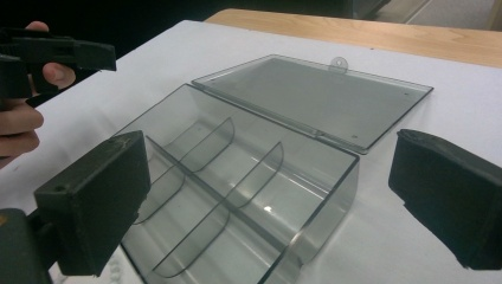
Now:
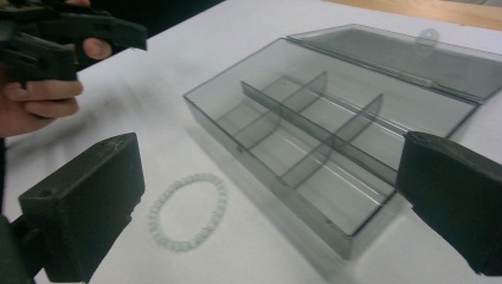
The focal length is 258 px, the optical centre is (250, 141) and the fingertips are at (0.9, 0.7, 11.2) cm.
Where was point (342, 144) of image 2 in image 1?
[241, 204]
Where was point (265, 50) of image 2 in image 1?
[169, 98]
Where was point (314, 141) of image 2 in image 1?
[214, 201]
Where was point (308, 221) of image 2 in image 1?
out of view
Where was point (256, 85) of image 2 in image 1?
[166, 136]
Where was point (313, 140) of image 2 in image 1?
[213, 200]
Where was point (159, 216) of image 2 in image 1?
out of view
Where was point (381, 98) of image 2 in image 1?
[281, 146]
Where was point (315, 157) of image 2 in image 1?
[217, 218]
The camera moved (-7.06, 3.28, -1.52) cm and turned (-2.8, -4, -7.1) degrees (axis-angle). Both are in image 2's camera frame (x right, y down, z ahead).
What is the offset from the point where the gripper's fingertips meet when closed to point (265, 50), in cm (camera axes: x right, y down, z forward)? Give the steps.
Match in image 1: (169, 98)
Lens distortion: small
Without the rotation = (169, 98) rotated by (2.8, 4, 7.1) degrees = (194, 77)
Parallax in x = 194 - 265 = -71 px
Pixels from centre = 194 - 250 = -56 px
Depth = (focal length * move right - pixels from centre * move ahead) / parallax = (258 * (-7.06) - (-56) * (-1.52)) / (-71) = (-1821.48 - 85.12) / (-71) = -1906.6 / (-71) = 26.9 cm
Right of the camera = (x - centre x) * depth / focal length = (265 - 250) * 26.9 / 258 = 1.6 cm
Down from the camera = (y - centre y) * depth / focal length = (50 - 141) * 26.9 / 258 = -9.5 cm
Offset = (right, down, depth) - fingertips = (1.6, -9.5, 26.9) - (0.9, 0.7, 11.2) = (0.7, -10.2, 15.7) cm
Between the fingers? no
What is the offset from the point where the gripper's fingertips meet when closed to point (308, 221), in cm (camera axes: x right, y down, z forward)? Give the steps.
Match in image 1: out of view, so can't triangulate
Estimated depth: about 15.5 cm
Right of the camera = (x - centre x) * depth / focal length = (308 - 250) * 15.5 / 258 = 3.5 cm
Down from the camera = (y - centre y) * depth / focal length = (221 - 141) * 15.5 / 258 = 4.8 cm
Offset = (right, down, depth) - fingertips = (3.5, 4.8, 15.5) - (0.9, 0.7, 11.2) = (2.6, 4.1, 4.3) cm
Between the fingers? no
